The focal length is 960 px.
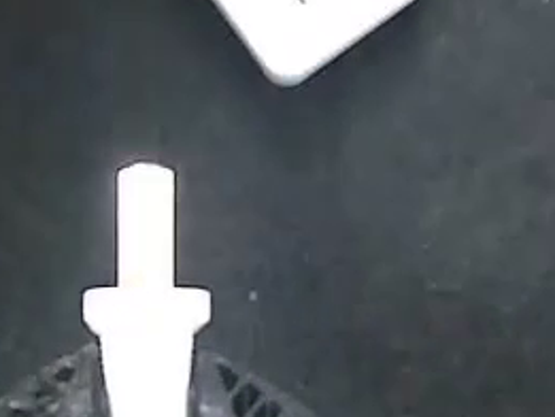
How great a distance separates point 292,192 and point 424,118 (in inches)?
0.97

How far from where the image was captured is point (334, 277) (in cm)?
16.5

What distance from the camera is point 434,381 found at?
0.557 feet

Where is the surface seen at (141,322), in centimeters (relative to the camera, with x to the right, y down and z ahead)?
(-1.6, 1.4, 11.3)

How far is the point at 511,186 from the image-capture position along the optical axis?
16.5 cm

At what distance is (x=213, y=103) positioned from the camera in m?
0.159

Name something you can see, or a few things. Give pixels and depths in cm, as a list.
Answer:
- white plug (143, 309): 11.3 cm

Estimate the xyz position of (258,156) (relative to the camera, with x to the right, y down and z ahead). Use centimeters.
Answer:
(-0.3, -0.9, 16.1)

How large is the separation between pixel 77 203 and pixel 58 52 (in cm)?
2.5

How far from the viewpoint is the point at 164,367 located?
117mm

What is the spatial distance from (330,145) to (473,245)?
0.098 ft

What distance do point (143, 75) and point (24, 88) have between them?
20 millimetres

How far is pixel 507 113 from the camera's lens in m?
0.163

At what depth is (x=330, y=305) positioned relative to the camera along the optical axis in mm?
166

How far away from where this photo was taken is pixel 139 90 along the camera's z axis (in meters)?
0.158
